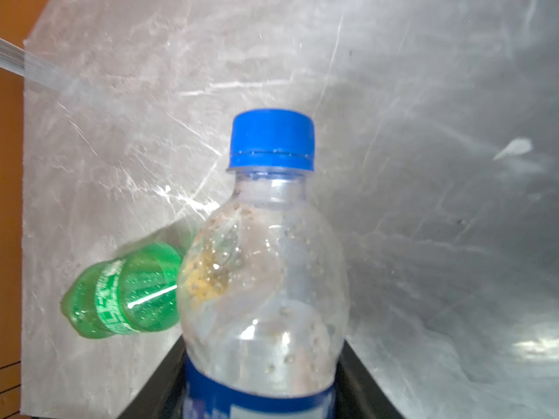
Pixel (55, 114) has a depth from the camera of 37.5 cm.
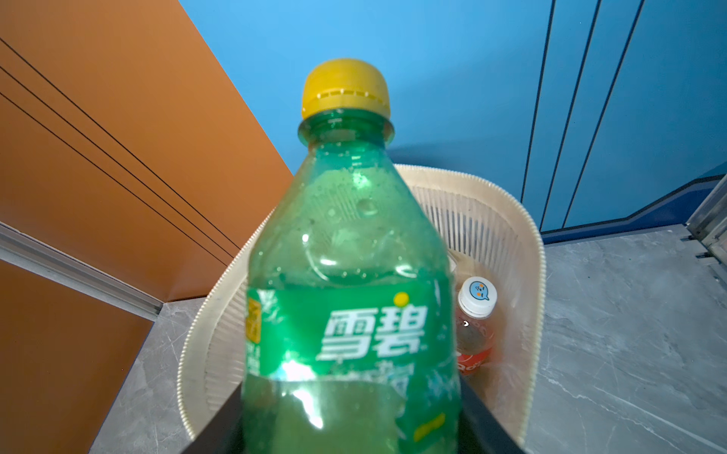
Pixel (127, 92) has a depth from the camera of 30.0 cm.
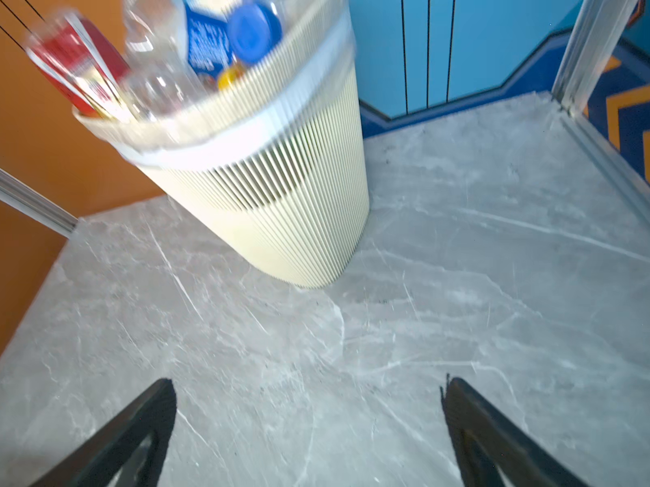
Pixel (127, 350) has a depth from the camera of 45.7 cm.
